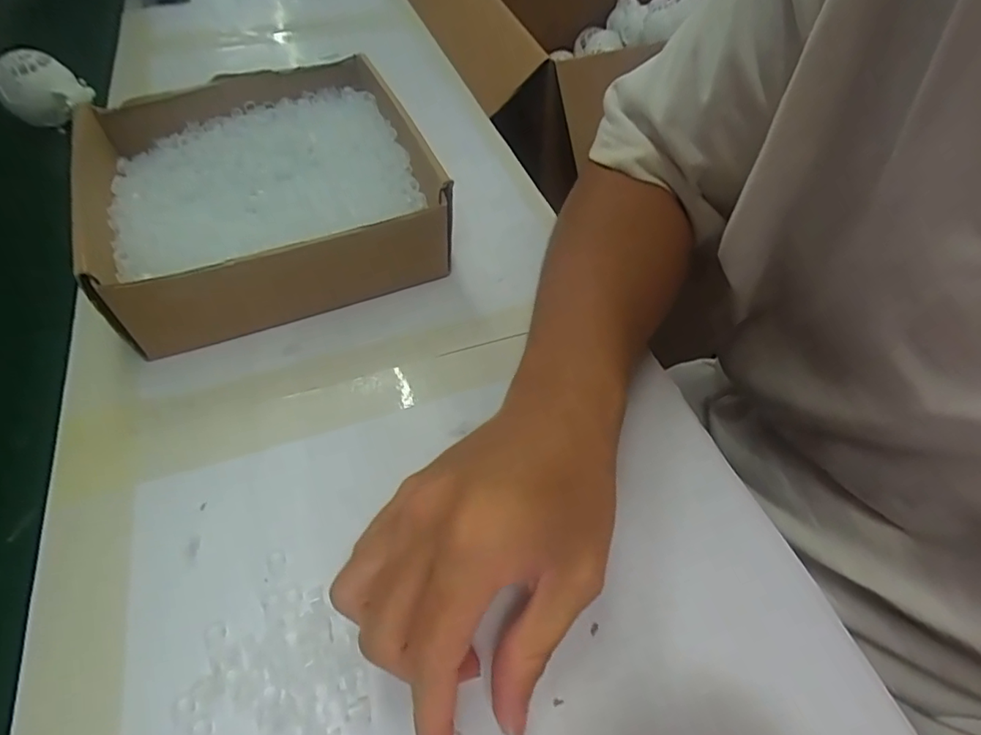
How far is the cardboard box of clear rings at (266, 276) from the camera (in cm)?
39.1
